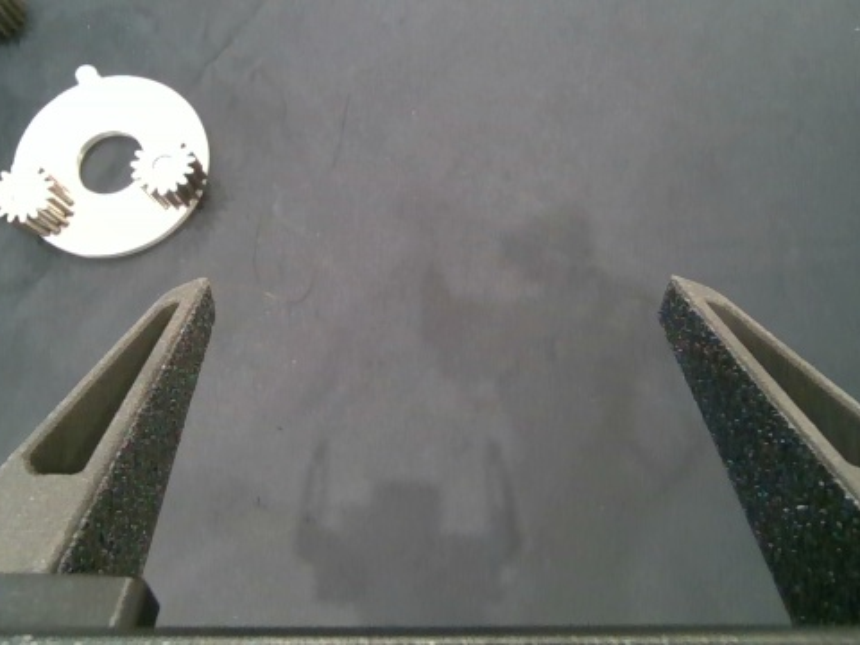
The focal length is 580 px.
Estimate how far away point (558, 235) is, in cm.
39.4
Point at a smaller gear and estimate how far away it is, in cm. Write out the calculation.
Pixel: (31, 203)
Endpoints: (19, 226), (46, 172)
Size in the image = √((46 - 19)² + (226 - 172)²) = 60 px
Physical size ≈ 4.0 cm
Depth = focal length · physical size / size in the image = 580 · 4.0 / 60 = 38.7 cm
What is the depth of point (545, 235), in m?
0.395
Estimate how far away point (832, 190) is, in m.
0.396
